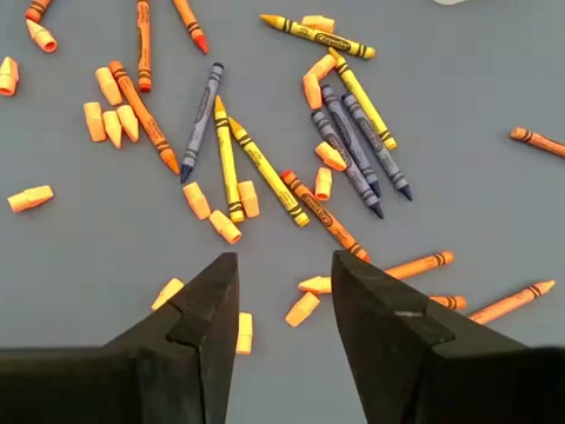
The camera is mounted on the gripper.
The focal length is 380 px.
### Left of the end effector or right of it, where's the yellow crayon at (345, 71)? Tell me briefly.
Right for the yellow crayon at (345, 71).

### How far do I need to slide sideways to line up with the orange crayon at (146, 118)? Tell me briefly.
8.0 cm to the left, more or less.

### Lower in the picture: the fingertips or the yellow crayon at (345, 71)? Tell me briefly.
In the picture, the fingertips appear lower than the yellow crayon at (345, 71).

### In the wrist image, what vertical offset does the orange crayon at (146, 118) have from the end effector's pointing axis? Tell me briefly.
2.2 cm up.

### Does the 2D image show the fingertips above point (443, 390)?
Yes.

